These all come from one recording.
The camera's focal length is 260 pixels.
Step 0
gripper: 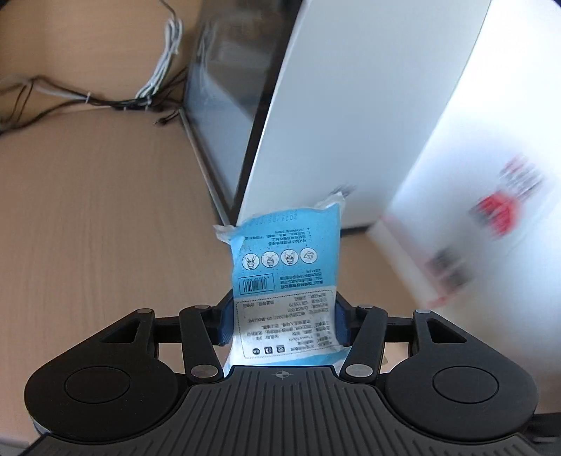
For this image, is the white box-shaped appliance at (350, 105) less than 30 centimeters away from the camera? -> Yep.
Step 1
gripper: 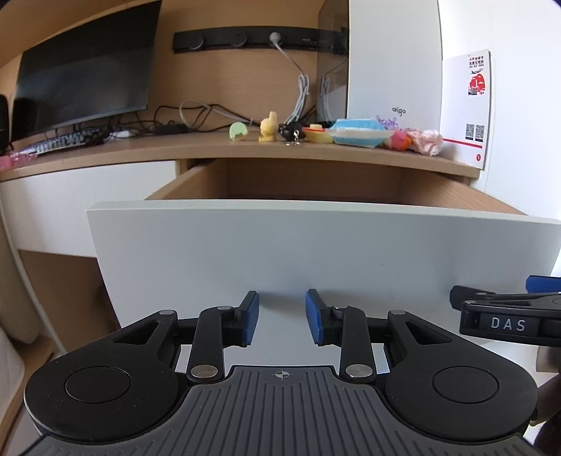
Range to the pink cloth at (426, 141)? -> 37.2 centimeters.
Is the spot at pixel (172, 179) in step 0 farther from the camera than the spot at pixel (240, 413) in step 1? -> Yep.
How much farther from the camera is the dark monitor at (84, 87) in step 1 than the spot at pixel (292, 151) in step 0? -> 39.8 centimeters.
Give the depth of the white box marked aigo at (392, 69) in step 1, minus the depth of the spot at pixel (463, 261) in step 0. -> 16.0 centimeters.
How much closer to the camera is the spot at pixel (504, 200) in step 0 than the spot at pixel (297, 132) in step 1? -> 16.2 centimeters.
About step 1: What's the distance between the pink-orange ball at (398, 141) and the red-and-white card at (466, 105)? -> 17.1 centimeters.
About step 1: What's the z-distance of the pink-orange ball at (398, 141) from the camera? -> 37.0 centimeters.
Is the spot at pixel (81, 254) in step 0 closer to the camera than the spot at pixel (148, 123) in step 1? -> Yep.
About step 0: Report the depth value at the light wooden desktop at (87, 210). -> 21.9 centimeters.
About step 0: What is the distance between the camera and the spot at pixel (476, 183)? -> 21.5 centimeters.
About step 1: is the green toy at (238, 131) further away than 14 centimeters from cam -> Yep.
